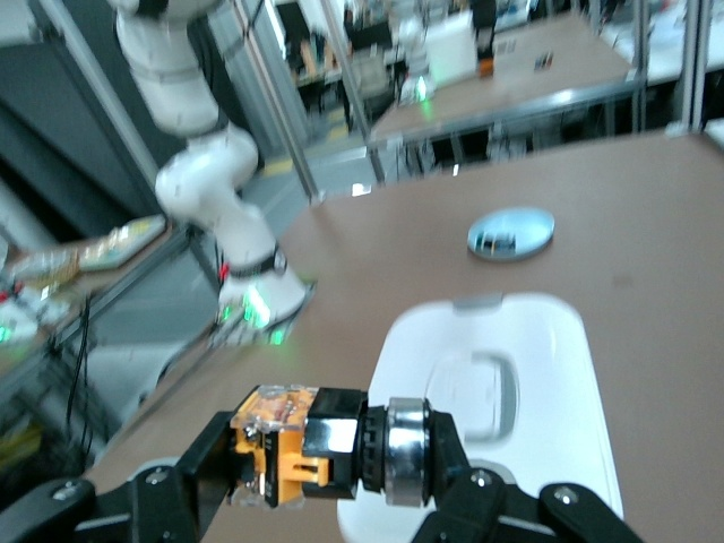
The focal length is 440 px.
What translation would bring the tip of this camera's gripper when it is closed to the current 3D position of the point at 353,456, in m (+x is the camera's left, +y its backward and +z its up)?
(-0.007, 0.028, 0.003)

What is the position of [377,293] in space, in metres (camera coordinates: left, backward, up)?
(-0.027, -0.963, -0.044)

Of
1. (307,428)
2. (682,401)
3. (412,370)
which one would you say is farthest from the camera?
(682,401)

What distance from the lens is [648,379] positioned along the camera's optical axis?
1.909 feet

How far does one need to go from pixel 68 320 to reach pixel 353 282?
0.95 m

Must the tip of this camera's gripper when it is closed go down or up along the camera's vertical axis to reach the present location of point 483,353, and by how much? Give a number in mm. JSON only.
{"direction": "down", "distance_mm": 31}

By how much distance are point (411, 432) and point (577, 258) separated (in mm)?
821

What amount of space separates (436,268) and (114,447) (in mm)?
725

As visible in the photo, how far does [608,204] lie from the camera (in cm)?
98.2

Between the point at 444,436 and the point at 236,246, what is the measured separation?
82.7 cm

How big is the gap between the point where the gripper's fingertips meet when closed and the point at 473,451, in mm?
276

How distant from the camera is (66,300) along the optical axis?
1.49 metres

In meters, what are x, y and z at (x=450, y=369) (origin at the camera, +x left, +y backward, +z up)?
(-0.096, -0.489, -0.107)

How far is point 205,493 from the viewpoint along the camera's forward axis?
0.403 ft

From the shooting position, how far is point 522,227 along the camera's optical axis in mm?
977

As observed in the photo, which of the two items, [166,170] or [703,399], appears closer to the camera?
[703,399]

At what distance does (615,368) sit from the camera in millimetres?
614

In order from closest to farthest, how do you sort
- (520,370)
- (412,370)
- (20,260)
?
(520,370), (412,370), (20,260)

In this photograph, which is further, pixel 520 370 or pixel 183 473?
pixel 520 370

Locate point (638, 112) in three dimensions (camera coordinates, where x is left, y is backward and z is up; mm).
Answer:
(-1128, -1786, 663)

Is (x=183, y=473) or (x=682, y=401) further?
(x=682, y=401)

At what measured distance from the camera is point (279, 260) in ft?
3.20

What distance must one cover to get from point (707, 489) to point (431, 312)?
34.6cm

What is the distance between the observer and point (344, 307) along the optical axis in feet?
3.15

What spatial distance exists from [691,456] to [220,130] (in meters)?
0.88

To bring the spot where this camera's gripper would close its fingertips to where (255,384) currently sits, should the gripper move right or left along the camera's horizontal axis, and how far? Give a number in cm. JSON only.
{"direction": "left", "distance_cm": 19.7}

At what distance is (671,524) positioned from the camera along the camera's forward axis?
1.431 ft
